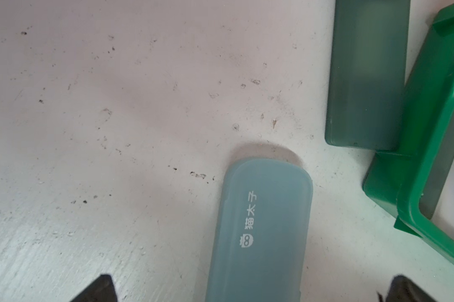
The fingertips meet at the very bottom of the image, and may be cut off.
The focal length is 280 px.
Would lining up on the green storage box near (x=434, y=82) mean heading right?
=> yes
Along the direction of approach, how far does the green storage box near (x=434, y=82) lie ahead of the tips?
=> That'd be 7.7 inches.
